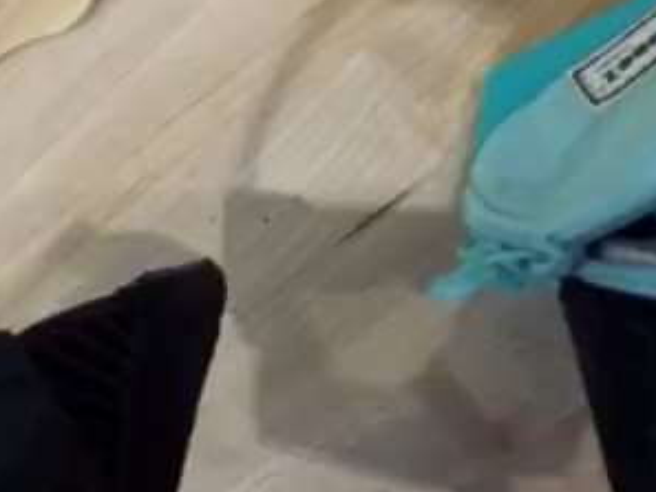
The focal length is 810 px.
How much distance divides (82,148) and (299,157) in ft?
0.262

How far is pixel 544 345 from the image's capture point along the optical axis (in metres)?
0.258

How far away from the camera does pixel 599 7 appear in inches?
9.39

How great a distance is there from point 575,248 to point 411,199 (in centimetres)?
6.6

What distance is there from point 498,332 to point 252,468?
10.1 centimetres

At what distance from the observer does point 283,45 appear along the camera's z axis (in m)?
0.267

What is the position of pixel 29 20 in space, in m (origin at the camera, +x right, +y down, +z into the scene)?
(-0.103, -0.079, 0.287)

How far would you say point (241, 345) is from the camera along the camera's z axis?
0.286 meters

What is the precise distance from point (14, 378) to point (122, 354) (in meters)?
0.024

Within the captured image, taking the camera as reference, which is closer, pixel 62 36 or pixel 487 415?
pixel 487 415

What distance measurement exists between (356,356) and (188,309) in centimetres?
10.5

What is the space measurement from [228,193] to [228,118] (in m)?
0.026

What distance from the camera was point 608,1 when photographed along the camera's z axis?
23.8 centimetres

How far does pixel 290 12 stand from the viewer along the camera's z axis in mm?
265

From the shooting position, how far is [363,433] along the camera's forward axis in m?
0.279

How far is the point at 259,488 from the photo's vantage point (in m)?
0.292

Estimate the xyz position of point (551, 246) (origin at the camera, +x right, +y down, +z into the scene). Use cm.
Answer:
(5.9, 0.0, 20.9)

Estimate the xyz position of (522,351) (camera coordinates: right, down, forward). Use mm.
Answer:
(63, 35, 260)

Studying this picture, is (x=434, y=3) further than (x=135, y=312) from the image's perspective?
Yes

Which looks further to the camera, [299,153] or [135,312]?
[299,153]

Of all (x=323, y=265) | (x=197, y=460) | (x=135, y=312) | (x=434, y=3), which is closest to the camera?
(x=135, y=312)

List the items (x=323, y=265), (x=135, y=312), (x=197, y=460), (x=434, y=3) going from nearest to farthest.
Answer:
(x=135, y=312) < (x=434, y=3) < (x=323, y=265) < (x=197, y=460)

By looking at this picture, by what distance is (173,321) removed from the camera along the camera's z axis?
0.174 metres
